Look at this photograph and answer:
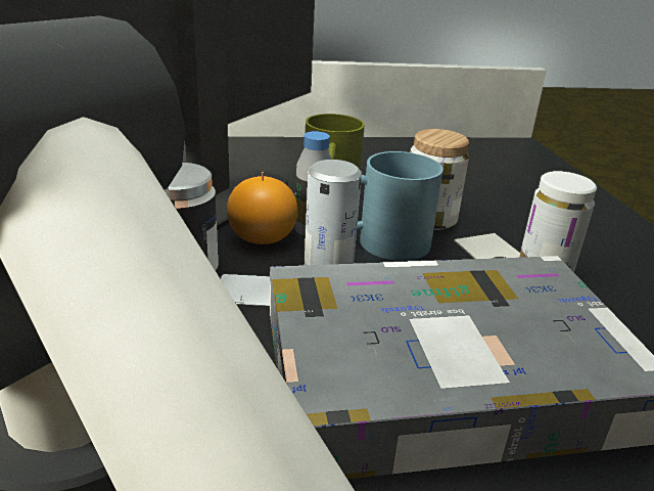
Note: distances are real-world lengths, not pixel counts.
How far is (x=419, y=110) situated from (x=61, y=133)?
906mm

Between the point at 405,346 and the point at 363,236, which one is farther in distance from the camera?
the point at 363,236

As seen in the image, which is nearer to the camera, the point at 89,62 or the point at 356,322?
the point at 89,62

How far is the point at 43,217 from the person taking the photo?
0.825 feet

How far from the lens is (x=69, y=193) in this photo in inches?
10.06

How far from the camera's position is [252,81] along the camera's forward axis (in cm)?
84.9

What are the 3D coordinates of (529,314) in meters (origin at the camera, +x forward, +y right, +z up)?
(0.516, 0.180, -0.061)

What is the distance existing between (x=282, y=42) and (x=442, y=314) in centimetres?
54.8

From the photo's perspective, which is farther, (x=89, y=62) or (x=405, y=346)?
(x=405, y=346)

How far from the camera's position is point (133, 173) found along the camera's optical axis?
27.8cm

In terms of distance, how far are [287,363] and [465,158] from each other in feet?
1.325

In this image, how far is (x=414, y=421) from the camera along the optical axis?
40.5 cm

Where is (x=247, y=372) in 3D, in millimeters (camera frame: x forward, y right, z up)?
(238, -31, -51)

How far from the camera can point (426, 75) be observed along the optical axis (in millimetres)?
1072

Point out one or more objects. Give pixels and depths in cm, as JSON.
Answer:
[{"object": "mug", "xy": [400, 205], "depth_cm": 66.3}, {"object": "tile", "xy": [486, 247], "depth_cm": 73.5}, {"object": "jar", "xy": [559, 217], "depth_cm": 62.6}, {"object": "can", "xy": [331, 212], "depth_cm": 57.8}]

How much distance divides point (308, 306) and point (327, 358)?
0.070 metres

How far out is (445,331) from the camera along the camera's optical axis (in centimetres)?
48.8

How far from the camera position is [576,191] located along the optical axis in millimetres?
613
